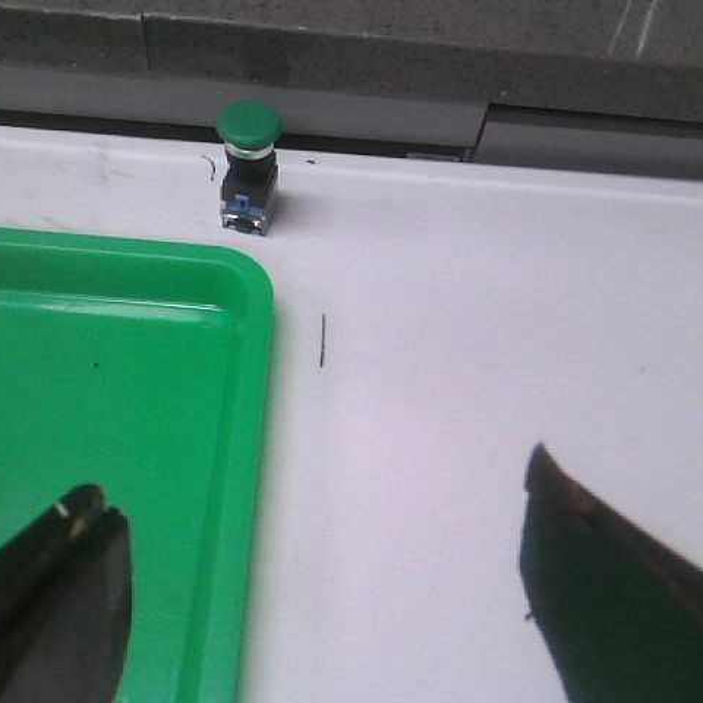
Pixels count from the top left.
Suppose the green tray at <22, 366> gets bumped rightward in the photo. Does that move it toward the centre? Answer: yes
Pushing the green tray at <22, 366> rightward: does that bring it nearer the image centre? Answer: yes
